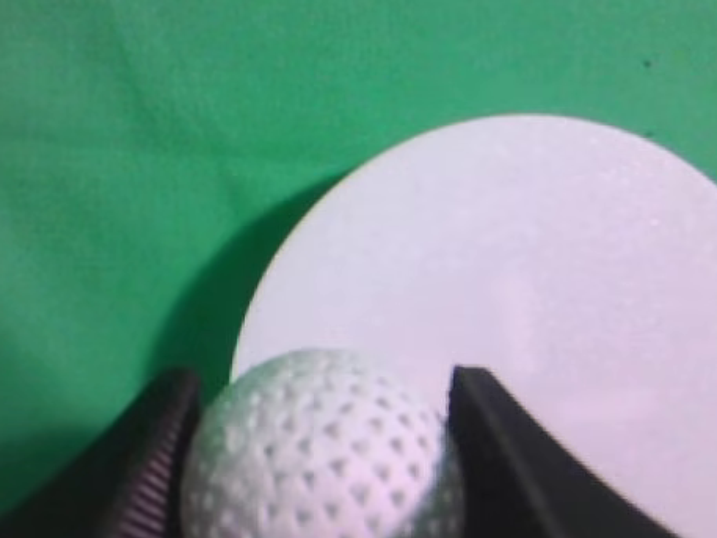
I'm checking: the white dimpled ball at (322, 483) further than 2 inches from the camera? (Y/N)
Y.

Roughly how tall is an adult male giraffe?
About 5 to 5.5 metres

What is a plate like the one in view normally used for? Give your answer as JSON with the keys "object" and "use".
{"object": "plate", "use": "serving food"}

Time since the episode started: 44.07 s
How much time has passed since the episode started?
44.07 seconds

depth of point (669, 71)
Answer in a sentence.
The distance between the camera and point (669, 71) comes out to 6.9 inches.

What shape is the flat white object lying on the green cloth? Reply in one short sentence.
The flat white object is round.

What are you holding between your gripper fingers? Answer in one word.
Ball

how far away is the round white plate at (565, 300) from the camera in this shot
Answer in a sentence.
The round white plate at (565, 300) is at a depth of 6.6 inches.

